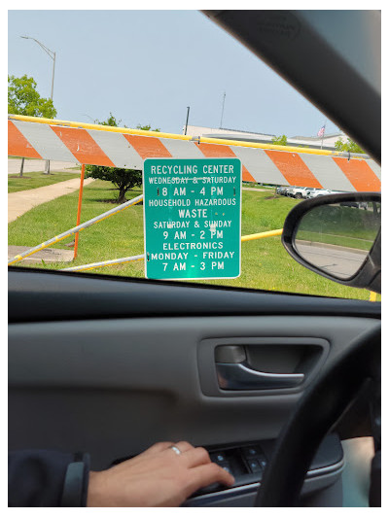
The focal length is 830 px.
Query: Along the viewing direction, how far away is the steering wheel @ (x=322, y=421)? Measure in inches. Round it. Number only.
Result: 37
